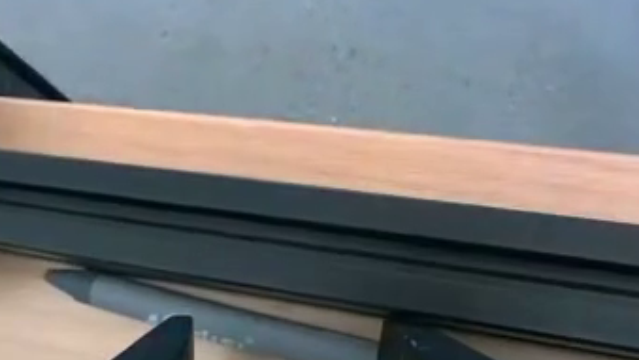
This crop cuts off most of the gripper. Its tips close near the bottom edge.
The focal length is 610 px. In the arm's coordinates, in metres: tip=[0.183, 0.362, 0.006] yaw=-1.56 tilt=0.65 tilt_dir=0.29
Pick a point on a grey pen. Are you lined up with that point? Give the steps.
Grey pen: pixel (244, 332)
Spot straight below the gripper: (293, 355)
Error right in the picture ≈ -0.010 m
Error up in the picture ≈ 0.005 m
Picture right, in the arm's axes = (cos(yaw), sin(yaw)) = (cos(-1.56), sin(-1.56)) = (0.011, -1.000)
Picture up, in the arm's axes = (-sin(yaw), cos(yaw)) = (1.000, 0.011)
Move = error right × picture right + error up × picture up = -0.010 × (0.011, -1.000) + 0.005 × (1.000, 0.011) = (0.005, 0.010) m
New position = tip + move = (0.183, 0.362) + (0.005, 0.010) = (0.188, 0.372) m
Distance to move = √(0.005² + 0.010²) = 0.011 m
Lined up (within 0.02 m)? 0.011 < 0.02, so yes
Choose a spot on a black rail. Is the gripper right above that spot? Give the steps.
Black rail: pixel (376, 247)
Spot straight below the gripper: (293, 355)
Error right in the picture ≈ 0.017 m
Error up in the picture ≈ 0.018 m
Picture right, in the arm's axes = (cos(yaw), sin(yaw)) = (cos(-1.56), sin(-1.56)) = (0.011, -1.000)
Picture up, in the arm's axes = (-sin(yaw), cos(yaw)) = (1.000, 0.011)
Move = error right × picture right + error up × picture up = 0.017 × (0.011, -1.000) + 0.018 × (1.000, 0.011) = (0.018, -0.017) m
New position = tip + move = (0.183, 0.362) + (0.018, -0.017) = (0.201, 0.345) m
Distance to move = √(0.018² + (-0.017)²) = 0.025 m
Lined up (within 0.02 m)? 0.025 ≥ 0.02, so no
